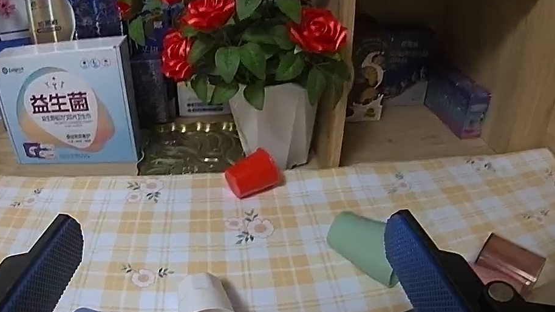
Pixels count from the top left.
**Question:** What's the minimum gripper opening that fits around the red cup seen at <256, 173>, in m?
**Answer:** 0.08 m

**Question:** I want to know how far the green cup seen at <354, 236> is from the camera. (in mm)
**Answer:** 409 mm

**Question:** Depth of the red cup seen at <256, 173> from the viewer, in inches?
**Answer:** 22 in

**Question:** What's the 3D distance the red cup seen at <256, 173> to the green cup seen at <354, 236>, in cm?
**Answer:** 18 cm

